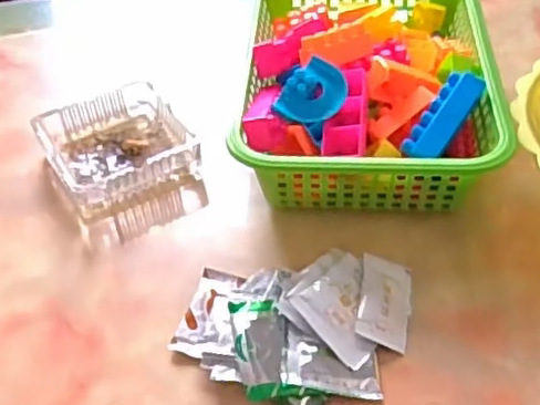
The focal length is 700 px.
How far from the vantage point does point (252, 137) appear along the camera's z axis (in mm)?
564

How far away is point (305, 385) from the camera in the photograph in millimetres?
461

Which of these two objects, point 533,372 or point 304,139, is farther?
point 304,139

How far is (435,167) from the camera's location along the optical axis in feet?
1.744

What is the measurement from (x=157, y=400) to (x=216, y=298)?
8.7 centimetres

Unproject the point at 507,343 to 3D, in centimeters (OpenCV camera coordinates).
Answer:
(16.7, 9.9, 49.4)

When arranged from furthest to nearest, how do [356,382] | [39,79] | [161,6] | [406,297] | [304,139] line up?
[161,6] > [39,79] > [304,139] > [406,297] > [356,382]

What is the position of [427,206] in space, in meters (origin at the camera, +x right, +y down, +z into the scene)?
(0.128, 0.003, 0.570)

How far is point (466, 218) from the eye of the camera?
578 mm

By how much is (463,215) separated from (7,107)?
464 millimetres

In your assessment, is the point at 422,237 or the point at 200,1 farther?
the point at 200,1

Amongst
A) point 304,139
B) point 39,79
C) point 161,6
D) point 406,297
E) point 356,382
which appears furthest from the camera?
point 161,6

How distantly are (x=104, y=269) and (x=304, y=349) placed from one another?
0.184 metres

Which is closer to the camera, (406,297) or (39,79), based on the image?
(406,297)

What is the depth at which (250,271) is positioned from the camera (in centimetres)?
54.1

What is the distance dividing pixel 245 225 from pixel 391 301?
0.481ft

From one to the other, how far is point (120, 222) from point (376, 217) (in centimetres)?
22.1

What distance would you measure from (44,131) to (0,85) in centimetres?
14.8

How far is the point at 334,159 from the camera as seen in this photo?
53.8 cm

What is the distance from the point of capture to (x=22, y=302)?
54.1cm

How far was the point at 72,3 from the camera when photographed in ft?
2.833

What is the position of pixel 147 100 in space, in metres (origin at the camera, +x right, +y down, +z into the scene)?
(-0.119, -0.099, 0.677)

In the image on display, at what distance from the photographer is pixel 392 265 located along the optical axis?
1.757 ft
